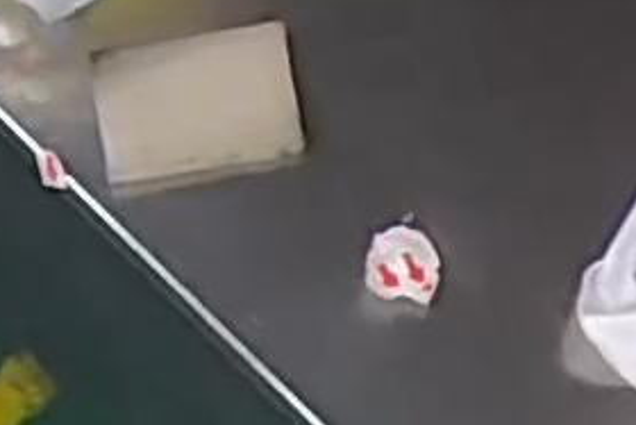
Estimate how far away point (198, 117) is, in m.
0.408
